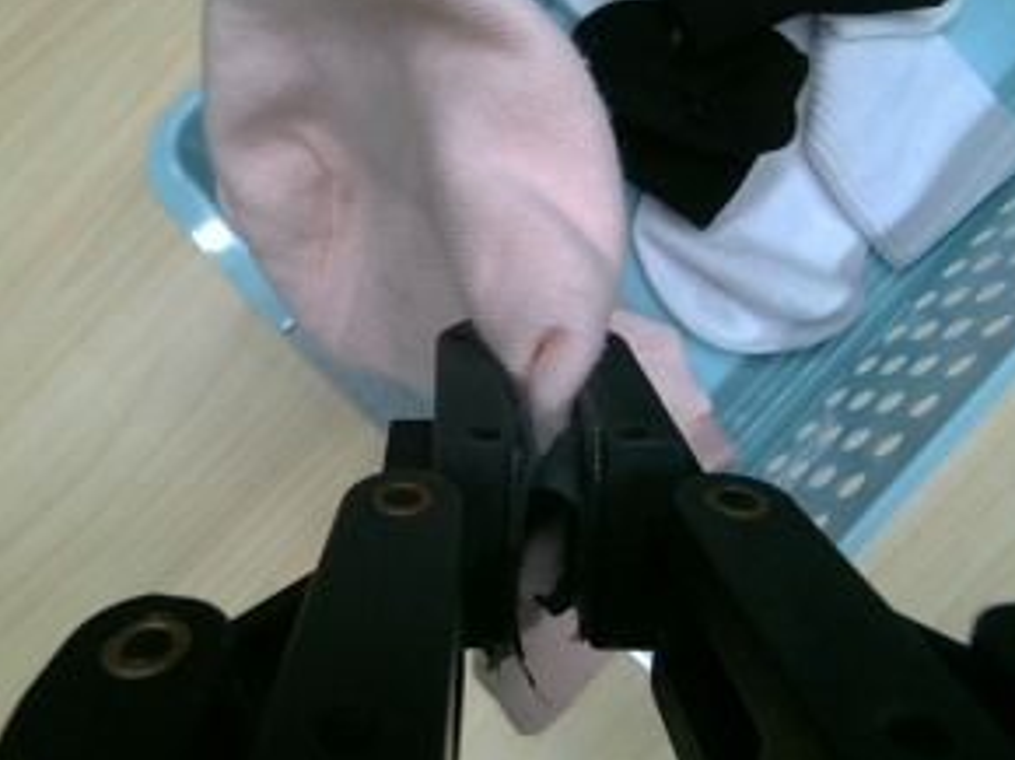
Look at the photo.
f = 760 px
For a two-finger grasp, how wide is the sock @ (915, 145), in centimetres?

7.9 centimetres

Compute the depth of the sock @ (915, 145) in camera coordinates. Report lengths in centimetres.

27.1 centimetres

